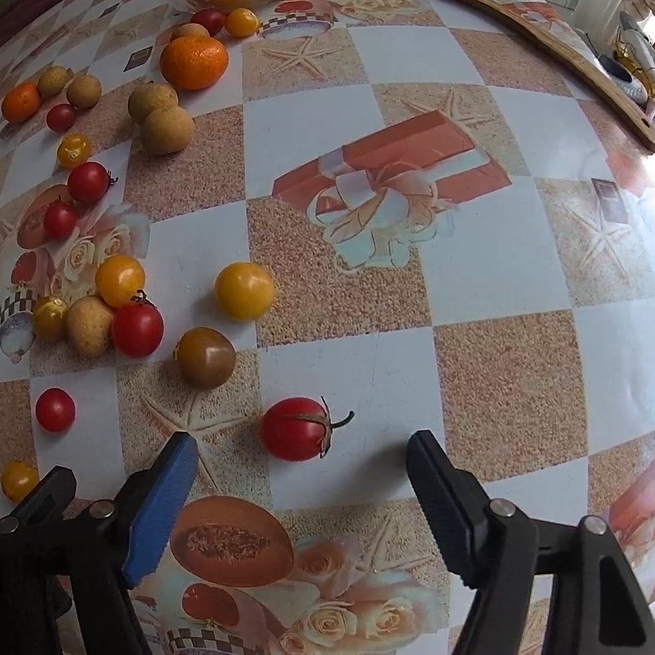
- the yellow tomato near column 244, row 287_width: 21 mm
